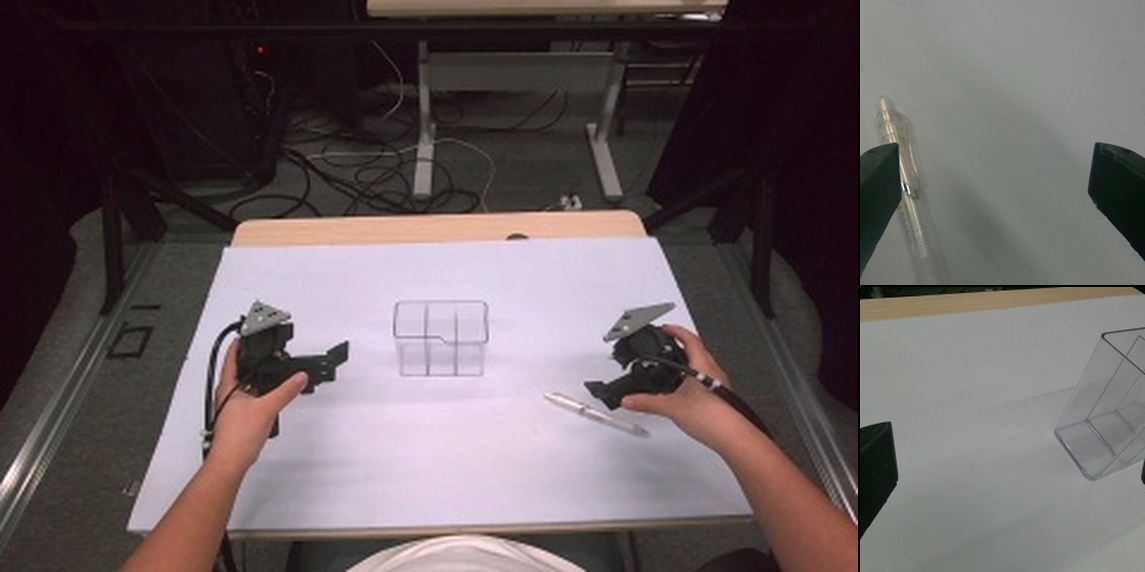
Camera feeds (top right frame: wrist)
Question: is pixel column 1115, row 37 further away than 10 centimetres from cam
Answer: Yes

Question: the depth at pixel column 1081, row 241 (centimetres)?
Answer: Maybe 16.8 centimetres.

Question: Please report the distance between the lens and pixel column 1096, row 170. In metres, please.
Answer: The camera is 0.097 metres from pixel column 1096, row 170.

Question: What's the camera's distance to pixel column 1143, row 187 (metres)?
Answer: 0.076 metres from the camera.

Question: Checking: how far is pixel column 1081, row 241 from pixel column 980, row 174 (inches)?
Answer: It's about 3.0 inches.

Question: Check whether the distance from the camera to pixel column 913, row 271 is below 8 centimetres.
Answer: No

